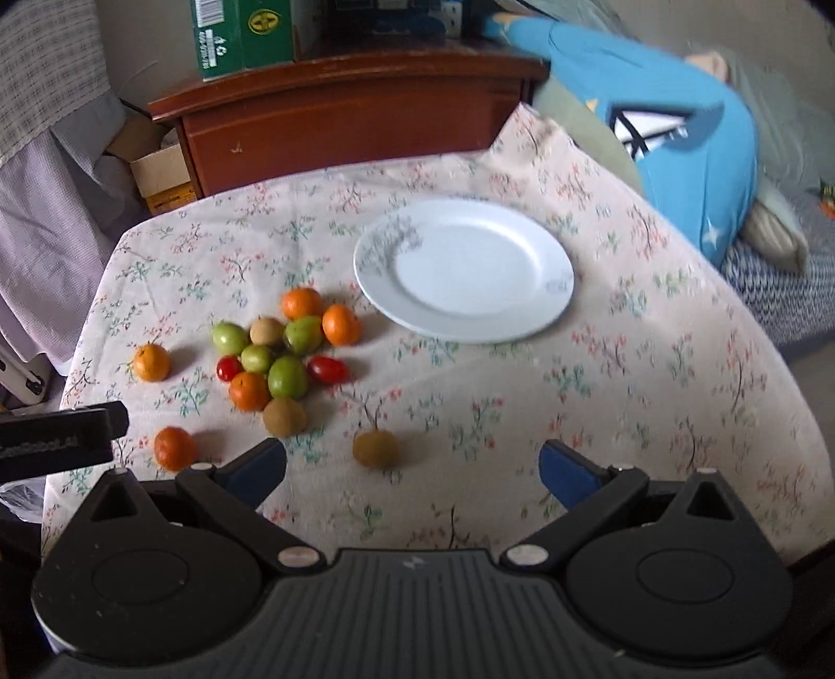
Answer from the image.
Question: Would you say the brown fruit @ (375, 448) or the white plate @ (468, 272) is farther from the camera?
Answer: The white plate

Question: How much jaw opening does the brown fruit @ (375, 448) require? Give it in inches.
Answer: 1.2 in

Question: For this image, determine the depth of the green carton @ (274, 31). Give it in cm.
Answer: 29.0 cm

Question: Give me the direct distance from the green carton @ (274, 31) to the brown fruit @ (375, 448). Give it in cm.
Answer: 42.2 cm

